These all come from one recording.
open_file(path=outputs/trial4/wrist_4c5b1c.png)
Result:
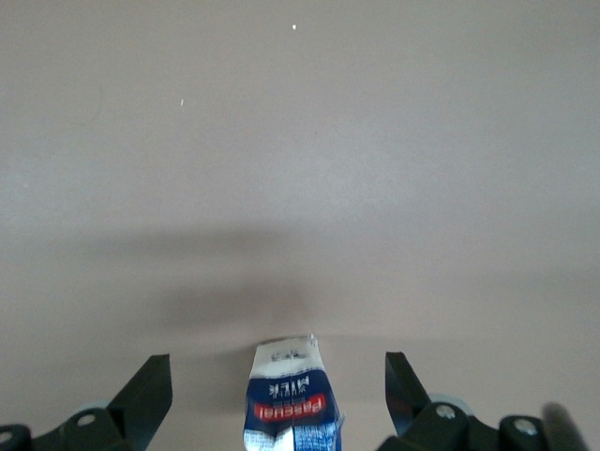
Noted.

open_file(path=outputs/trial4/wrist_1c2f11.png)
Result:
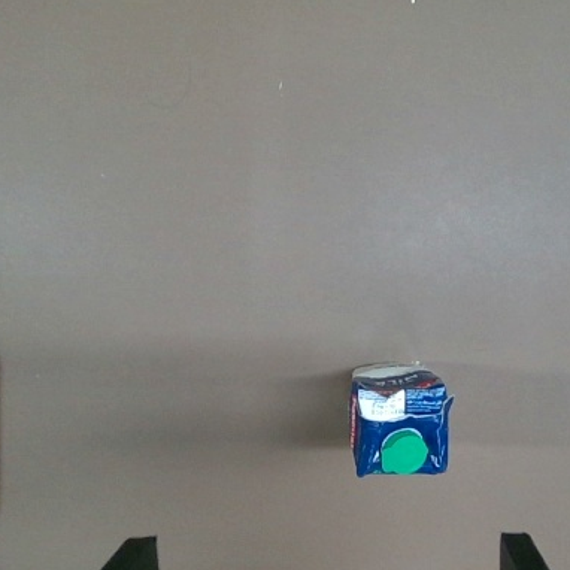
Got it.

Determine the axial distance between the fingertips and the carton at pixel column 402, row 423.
0.246 m
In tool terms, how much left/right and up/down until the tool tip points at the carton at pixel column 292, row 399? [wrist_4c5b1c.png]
right by 0.005 m; down by 0.089 m
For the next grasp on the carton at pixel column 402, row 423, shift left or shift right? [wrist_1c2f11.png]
right
